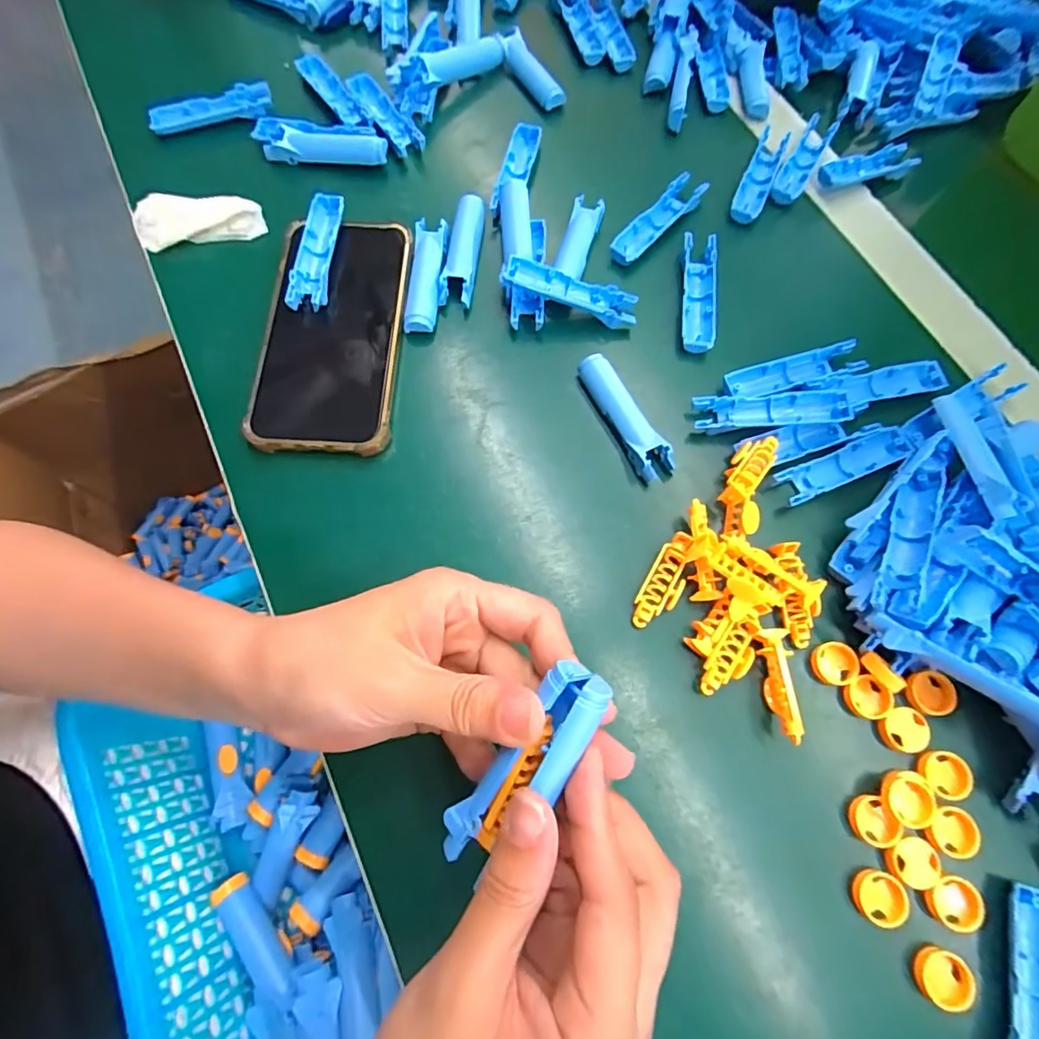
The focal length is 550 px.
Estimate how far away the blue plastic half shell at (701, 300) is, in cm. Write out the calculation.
Opposite edges: (691, 232), (690, 354)
Actual size: about 7.1 cm
Size in pixels = sqrt((691 - 690)^2 + (354 - 232)^2) = 122 px
Depth = focal length * actual size / size in pixels = 550 * 7.1 / 122 = 32.0 cm
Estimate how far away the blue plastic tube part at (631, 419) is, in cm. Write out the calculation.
Opposite edges: (591, 354), (667, 475)
Actual size: about 7.6 cm
Size in pixels = sqrt((667 - 591)^2 + (475 - 354)^2) = 143 px
Depth = focal length * actual size / size in pixels = 550 * 7.6 / 143 = 29.2 cm
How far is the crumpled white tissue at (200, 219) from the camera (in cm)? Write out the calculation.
Opposite edges: (133, 226), (262, 209)
Actual size: about 7.6 cm
Size in pixels = sqrt((262 - 133)^2 + (226 - 209)^2) = 130 px
Depth = focal length * actual size / size in pixels = 550 * 7.6 / 130 = 32.2 cm
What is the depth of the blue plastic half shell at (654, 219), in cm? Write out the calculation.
Opposite edges: (619, 265), (704, 182)
Actual size: about 7.4 cm
Size in pixels = sqrt((704 - 619)^2 + (265 - 182)^2) = 119 px
Depth = focal length * actual size / size in pixels = 550 * 7.4 / 119 = 34.2 cm
